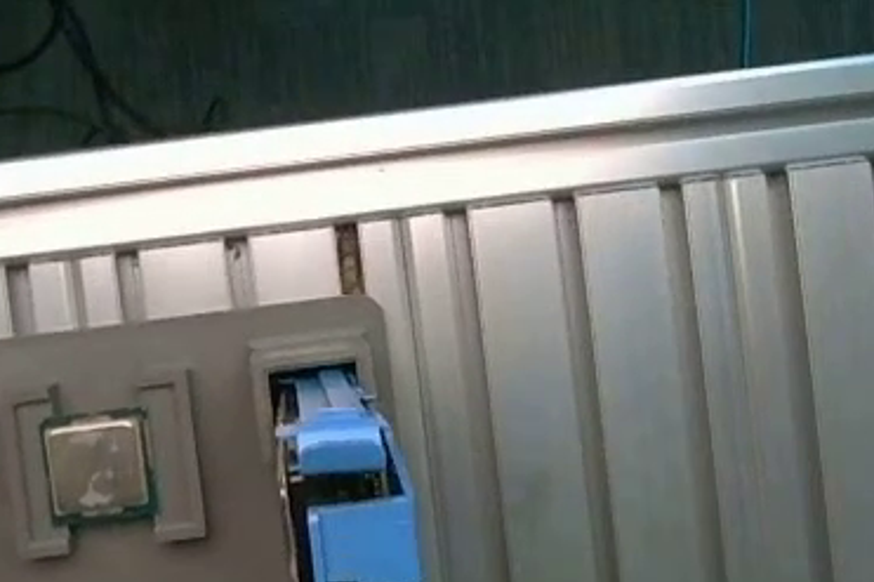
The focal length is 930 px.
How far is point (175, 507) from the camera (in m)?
0.32
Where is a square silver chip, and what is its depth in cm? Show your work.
Pixel: (95, 451)
Endpoints: (92, 415), (102, 516)
Size in the image = sqrt((102 - 92)^2 + (516 - 415)^2) = 101 px
Physical size ≈ 3.5 cm
Distance from the camera = focal length * physical size / size in the image = 930 * 3.5 / 101 = 32.2 cm
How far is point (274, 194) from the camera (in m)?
0.34
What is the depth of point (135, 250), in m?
0.34
